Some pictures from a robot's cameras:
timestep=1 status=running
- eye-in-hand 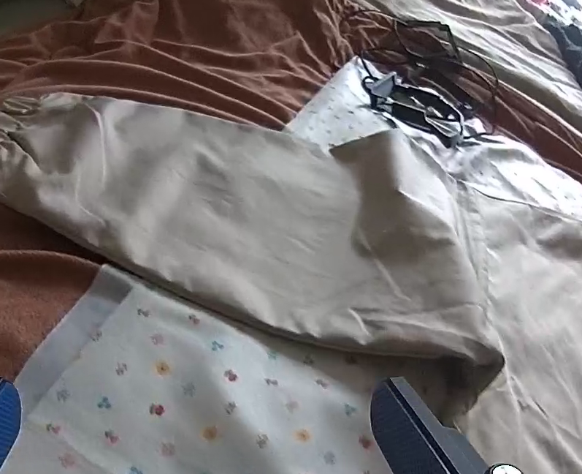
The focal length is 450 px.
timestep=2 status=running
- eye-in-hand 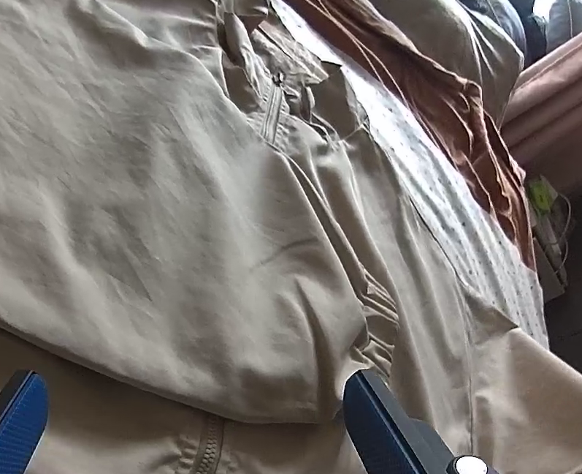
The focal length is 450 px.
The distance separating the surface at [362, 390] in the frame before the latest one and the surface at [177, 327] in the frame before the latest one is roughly 113 mm.
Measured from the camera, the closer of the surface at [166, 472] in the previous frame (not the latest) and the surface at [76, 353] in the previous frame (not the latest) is the surface at [166, 472] in the previous frame (not the latest).
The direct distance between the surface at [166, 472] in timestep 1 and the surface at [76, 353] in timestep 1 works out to 79 mm.
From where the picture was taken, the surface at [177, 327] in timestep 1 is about 241 mm away.
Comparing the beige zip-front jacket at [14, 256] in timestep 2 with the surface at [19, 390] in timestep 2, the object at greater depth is the beige zip-front jacket at [14, 256] in timestep 2.
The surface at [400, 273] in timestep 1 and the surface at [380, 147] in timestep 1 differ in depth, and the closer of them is the surface at [400, 273] in timestep 1.
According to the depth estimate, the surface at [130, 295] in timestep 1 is 246 mm from the camera.
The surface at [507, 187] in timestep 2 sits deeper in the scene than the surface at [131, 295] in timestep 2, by 621 mm.
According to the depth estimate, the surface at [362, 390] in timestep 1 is 246 mm from the camera.
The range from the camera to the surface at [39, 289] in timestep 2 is 151 mm.
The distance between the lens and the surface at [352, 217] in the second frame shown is 352 mm.
